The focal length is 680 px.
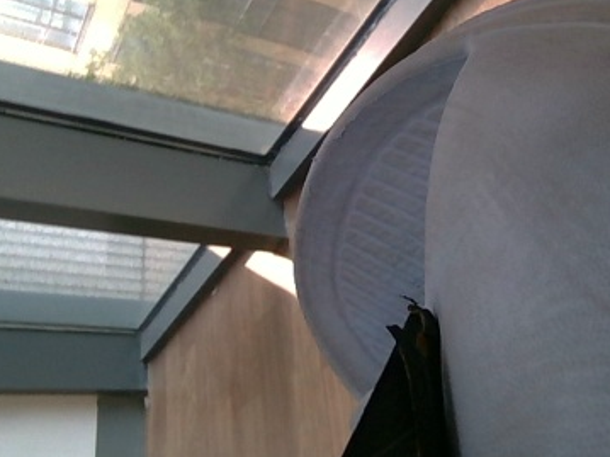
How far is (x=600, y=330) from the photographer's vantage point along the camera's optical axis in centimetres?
6.4

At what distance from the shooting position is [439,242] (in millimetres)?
92

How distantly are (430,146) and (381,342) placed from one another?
0.046 meters

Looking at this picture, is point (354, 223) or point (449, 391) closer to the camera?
point (449, 391)

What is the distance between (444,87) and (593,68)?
0.034 metres

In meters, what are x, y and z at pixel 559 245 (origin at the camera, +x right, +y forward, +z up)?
(0.028, 0.071, -0.002)

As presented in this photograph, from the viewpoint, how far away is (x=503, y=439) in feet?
0.223

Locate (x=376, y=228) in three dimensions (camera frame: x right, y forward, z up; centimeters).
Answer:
(1.5, 13.7, 0.0)

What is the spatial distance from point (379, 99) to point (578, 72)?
4.4cm

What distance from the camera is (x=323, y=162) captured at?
132 millimetres

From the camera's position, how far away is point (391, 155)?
0.127 meters

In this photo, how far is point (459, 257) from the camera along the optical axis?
85 millimetres

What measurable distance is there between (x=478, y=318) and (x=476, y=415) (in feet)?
0.035

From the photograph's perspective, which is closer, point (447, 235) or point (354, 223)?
point (447, 235)

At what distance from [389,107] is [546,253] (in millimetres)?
56

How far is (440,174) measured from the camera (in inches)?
3.81

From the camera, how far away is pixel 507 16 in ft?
0.338

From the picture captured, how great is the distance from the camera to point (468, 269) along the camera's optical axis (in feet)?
0.270

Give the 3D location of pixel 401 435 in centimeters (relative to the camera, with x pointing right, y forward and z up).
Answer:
(1.0, 7.0, -2.1)

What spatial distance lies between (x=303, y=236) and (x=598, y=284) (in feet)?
0.276
